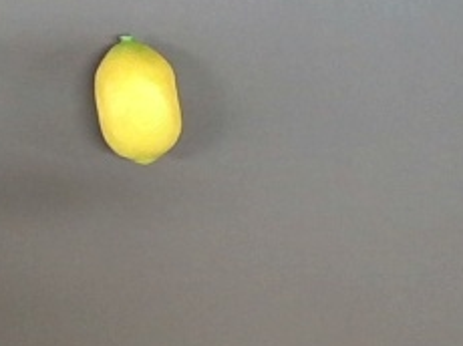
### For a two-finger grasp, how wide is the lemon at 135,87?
55 mm or so.

